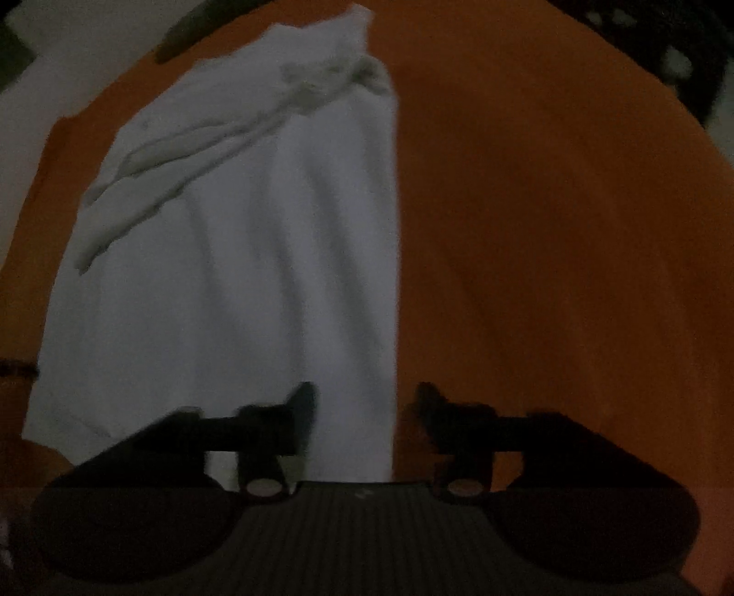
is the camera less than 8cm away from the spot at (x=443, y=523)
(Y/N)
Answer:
Y
